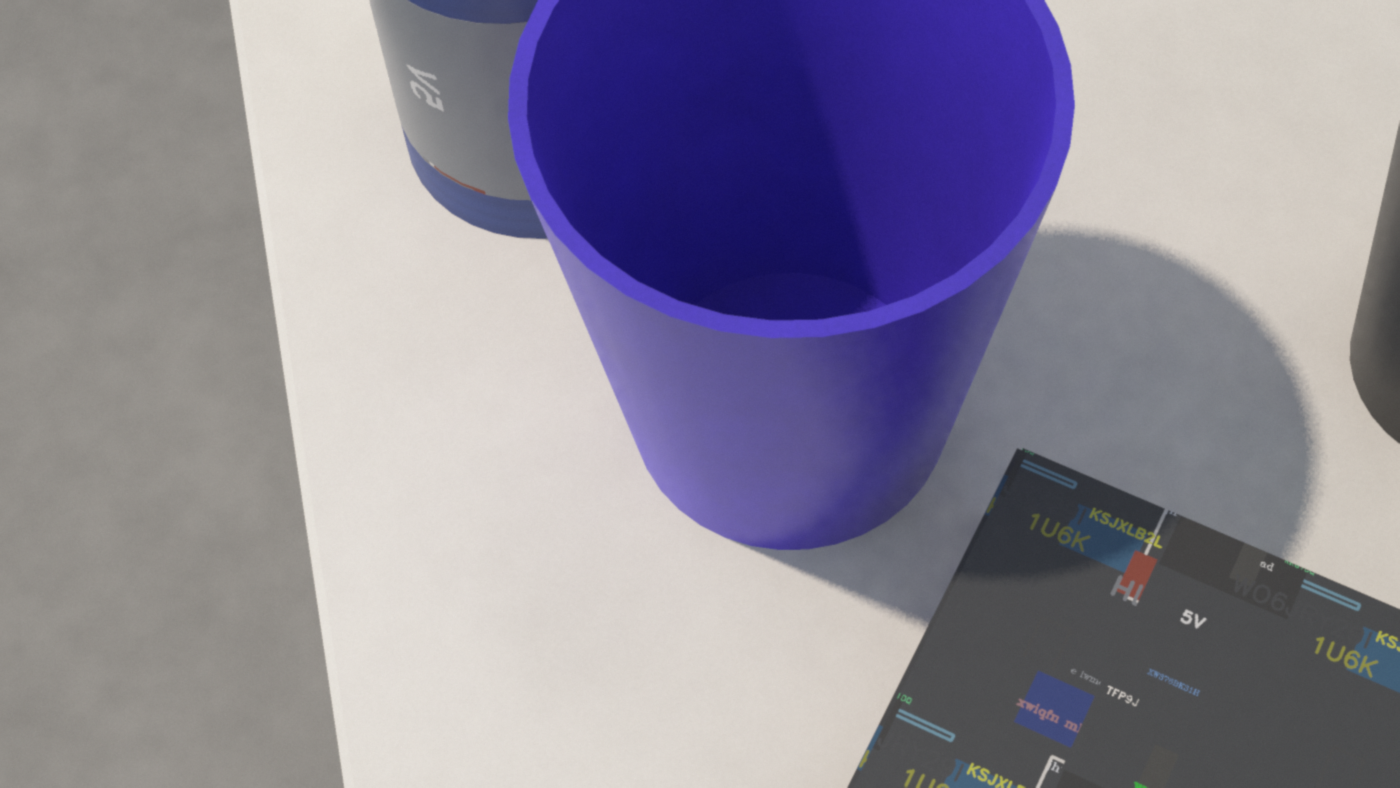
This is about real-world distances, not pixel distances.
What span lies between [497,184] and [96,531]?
71.3 centimetres

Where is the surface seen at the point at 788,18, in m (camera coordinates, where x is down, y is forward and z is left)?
(-0.067, 0.422, -0.016)

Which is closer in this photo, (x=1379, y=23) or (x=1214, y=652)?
(x=1214, y=652)

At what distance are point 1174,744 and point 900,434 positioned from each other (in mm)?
70

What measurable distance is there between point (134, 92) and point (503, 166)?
2.751 ft

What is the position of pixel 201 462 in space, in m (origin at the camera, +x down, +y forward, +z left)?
(0.034, 1.150, 0.244)

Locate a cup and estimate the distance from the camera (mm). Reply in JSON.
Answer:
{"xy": [791, 222], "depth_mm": 469}

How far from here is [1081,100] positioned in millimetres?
504

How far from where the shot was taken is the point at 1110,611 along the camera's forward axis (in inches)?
16.22

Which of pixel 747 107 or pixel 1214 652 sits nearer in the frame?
pixel 1214 652

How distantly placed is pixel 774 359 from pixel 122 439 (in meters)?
0.848

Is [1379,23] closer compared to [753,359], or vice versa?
[753,359]

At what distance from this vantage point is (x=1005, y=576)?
0.416 metres

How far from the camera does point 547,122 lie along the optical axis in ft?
1.285

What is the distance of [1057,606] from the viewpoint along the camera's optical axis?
41.3 cm

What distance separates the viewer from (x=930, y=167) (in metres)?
0.437

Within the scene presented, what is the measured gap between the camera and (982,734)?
402 millimetres

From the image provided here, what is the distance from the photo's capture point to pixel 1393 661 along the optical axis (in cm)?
40.6
